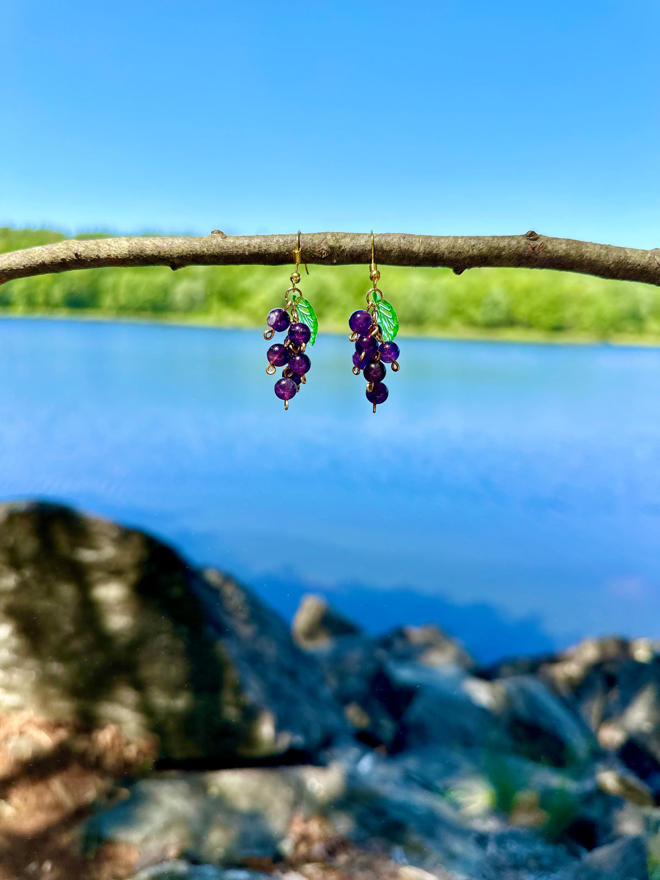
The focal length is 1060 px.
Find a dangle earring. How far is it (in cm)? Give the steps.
Position in the image: (375, 338)
Opposite edges: (372, 234), (375, 410)
Size in the image = sqrt((375 - 372)**2 + (410 - 234)**2) = 176 px
Actual size ~ 5.2 cm
Depth = focal length * actual size / size in the image = 1060 * 5.2 / 176 = 31.3 cm
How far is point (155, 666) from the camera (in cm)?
44.7
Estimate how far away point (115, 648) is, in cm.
44.5
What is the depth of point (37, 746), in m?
0.438
